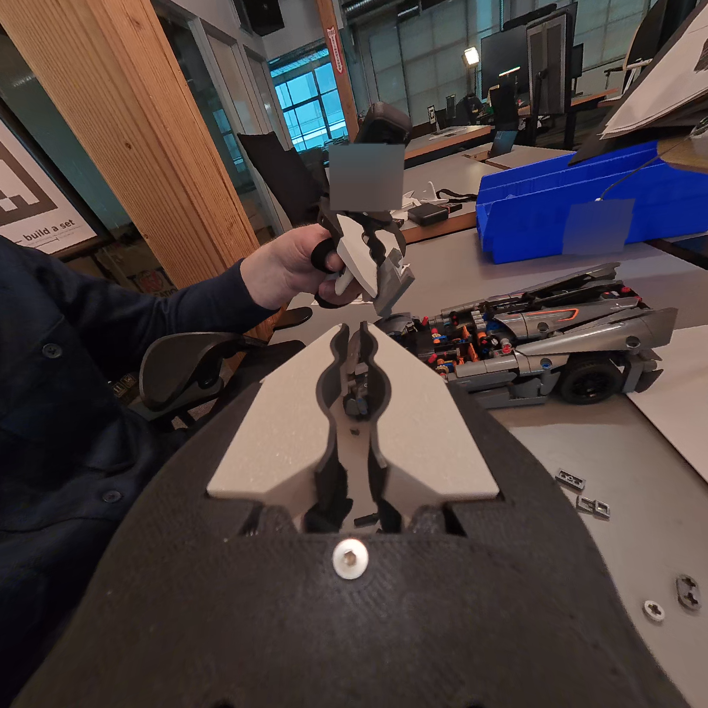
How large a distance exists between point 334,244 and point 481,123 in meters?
5.35

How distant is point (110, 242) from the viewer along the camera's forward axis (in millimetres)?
678

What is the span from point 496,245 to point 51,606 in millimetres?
625

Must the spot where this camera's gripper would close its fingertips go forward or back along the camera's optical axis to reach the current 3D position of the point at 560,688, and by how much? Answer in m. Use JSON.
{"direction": "back", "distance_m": 0.115}

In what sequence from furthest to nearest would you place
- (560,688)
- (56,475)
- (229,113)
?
(229,113) > (56,475) > (560,688)

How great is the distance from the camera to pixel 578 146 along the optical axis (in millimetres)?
3867

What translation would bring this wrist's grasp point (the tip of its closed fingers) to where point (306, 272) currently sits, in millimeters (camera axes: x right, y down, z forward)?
(-54, -77, 184)

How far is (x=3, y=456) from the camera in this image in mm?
235

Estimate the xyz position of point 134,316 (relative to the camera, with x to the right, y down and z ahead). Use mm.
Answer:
(-276, -46, 373)

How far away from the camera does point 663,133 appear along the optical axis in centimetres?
23.1

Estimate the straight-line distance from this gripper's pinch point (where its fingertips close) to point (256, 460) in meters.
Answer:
0.10

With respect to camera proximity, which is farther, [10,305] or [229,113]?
[229,113]

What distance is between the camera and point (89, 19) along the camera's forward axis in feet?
1.48

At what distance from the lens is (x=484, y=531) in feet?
0.19

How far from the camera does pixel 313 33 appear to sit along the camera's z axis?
4.46 metres

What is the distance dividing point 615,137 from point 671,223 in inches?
8.88

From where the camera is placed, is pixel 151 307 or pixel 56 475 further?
pixel 151 307

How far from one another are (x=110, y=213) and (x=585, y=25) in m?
7.52

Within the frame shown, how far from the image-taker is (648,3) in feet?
15.13

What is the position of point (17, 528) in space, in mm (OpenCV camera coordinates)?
(-251, 131, 222)

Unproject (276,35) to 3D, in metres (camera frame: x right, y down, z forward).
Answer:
(-1.185, -4.891, 4.557)

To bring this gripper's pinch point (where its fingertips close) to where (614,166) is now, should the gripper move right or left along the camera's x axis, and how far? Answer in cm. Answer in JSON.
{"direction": "right", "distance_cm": 46.1}

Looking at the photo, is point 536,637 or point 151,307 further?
point 151,307

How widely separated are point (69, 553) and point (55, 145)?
360.8cm

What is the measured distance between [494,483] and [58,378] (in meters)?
0.37

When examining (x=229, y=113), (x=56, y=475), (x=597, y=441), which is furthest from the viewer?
(x=229, y=113)

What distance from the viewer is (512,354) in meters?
0.25
